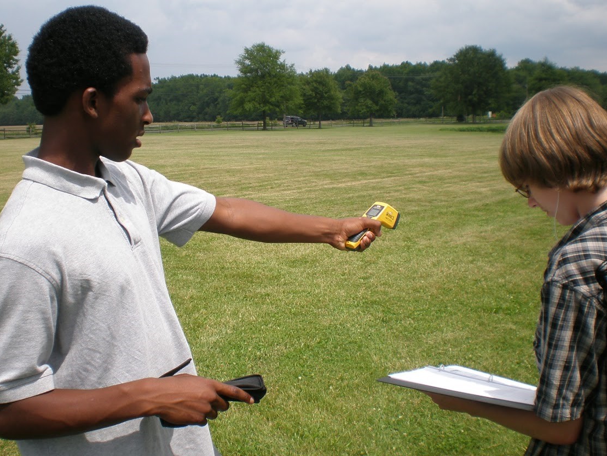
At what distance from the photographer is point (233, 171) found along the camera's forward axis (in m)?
20.4

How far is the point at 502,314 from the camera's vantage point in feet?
20.2

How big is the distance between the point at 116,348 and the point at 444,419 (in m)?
3.24

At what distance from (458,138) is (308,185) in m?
31.3

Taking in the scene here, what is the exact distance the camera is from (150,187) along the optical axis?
2.14m

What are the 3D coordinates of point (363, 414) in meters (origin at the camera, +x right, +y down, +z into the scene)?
(0.46, 1.42, 4.24)

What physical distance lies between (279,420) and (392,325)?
2.04 metres

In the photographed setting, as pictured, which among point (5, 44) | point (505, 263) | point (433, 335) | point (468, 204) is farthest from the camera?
point (5, 44)

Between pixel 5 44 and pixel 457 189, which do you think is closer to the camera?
pixel 457 189

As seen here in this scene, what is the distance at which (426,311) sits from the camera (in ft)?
20.5

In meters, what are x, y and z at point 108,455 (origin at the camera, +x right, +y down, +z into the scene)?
(-0.59, 0.69, 1.67)

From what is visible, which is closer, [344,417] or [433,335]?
[344,417]

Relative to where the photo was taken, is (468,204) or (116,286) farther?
(468,204)

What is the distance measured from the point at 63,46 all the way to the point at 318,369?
3.88 metres

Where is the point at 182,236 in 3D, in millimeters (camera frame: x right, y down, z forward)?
(-515, 36, 2359)

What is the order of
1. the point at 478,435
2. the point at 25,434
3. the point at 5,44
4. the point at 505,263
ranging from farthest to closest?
1. the point at 5,44
2. the point at 505,263
3. the point at 478,435
4. the point at 25,434

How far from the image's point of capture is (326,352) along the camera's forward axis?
5.25m

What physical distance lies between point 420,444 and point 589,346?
8.94 feet

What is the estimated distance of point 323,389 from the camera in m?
4.61

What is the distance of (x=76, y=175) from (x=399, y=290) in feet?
18.6

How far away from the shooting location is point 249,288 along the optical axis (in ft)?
23.4

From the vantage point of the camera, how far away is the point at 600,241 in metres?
1.52

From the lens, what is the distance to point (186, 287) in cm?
717
